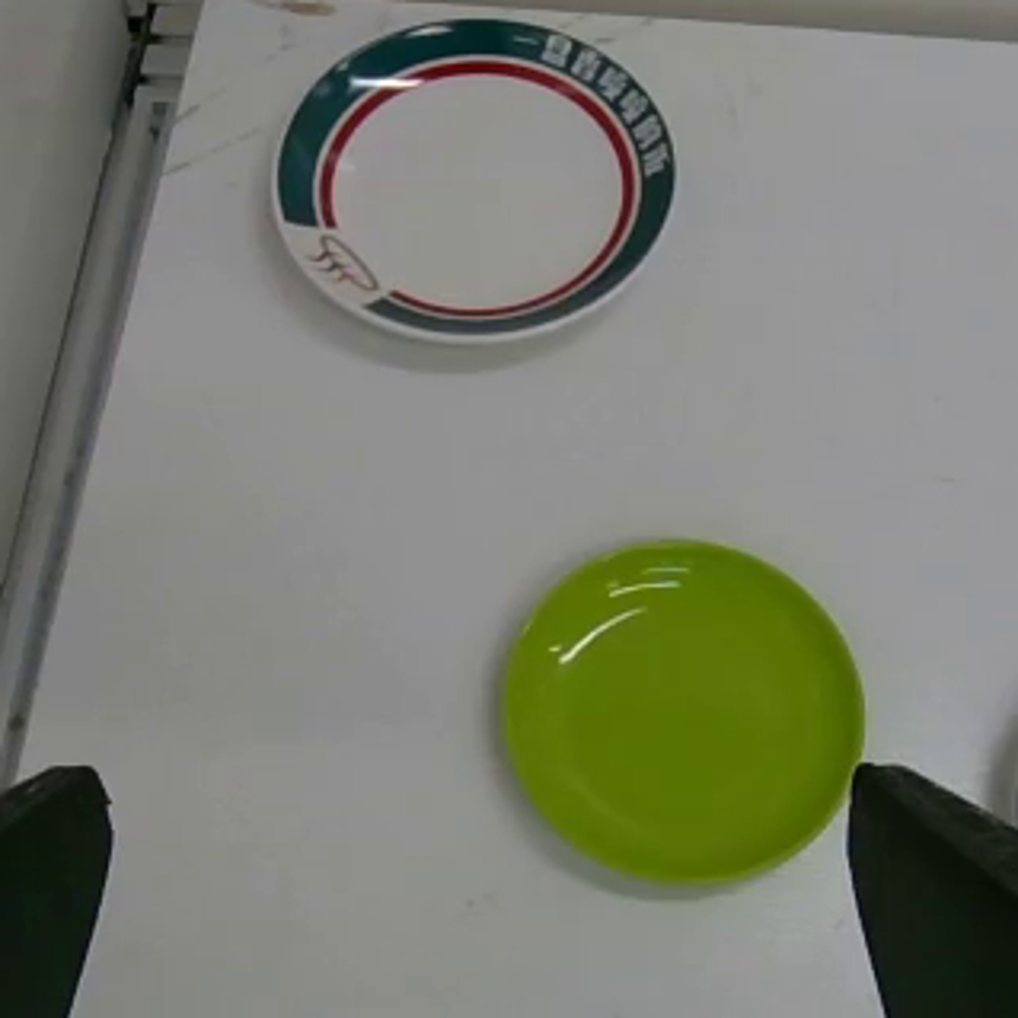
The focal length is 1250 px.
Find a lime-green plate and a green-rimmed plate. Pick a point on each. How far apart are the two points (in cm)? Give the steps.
Lime-green plate: at (681, 694), depth ≈ 53.0 cm
Green-rimmed plate: at (477, 177), depth ≈ 63.1 cm
Gap in the image plane ≈ 27.4 cm
Depth gap = 63.1 - 53.0 = 10.1 cm
Straight-line distance = sqrt(gap in the image plane^2 + depth gap^2) = sqrt(27.4^2 + 10.1^2) = 29.2 cm
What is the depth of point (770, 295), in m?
0.607
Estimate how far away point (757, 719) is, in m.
0.525
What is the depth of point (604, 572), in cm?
54.4
